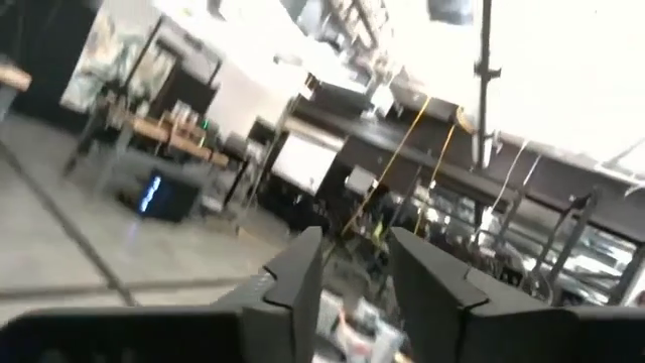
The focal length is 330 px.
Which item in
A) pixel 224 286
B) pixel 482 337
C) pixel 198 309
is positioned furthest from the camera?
pixel 224 286

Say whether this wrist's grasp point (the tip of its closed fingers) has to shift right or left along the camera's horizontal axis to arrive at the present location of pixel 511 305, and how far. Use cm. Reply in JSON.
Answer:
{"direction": "right", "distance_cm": 2.3}

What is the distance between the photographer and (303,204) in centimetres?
452.4

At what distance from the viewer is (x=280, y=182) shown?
180.83 inches

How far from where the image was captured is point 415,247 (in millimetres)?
88

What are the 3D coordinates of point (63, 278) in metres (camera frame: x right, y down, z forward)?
(-1.398, 0.500, 1.724)

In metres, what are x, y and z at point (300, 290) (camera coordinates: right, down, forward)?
(-0.005, 0.022, 0.069)

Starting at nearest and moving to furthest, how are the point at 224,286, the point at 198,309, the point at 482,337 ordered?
the point at 198,309, the point at 482,337, the point at 224,286

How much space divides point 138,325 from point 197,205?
3648 millimetres

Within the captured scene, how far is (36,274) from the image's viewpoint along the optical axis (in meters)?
1.65

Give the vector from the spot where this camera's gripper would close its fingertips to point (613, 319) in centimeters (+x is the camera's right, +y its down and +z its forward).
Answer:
(2.1, -0.5, -7.5)

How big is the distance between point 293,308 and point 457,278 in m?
0.04

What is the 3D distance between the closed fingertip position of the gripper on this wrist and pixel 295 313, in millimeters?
47

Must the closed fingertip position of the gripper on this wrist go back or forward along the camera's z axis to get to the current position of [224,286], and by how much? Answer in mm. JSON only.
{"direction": "forward", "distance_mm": 2443}

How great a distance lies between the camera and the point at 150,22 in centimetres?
379.6

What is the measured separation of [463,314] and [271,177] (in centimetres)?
461.3

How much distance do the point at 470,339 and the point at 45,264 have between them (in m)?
2.33

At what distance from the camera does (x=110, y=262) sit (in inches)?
81.47

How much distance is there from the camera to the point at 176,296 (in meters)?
2.10

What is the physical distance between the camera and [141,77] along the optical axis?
3.78 m

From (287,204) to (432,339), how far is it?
4498 millimetres

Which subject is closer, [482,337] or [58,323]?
[58,323]

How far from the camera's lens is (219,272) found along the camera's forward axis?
2.74 metres

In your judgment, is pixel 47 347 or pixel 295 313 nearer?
pixel 47 347

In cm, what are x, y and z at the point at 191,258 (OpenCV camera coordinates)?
(-112.3, 61.7, 273.3)

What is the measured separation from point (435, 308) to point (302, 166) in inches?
179.25

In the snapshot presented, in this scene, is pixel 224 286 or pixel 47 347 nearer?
pixel 47 347
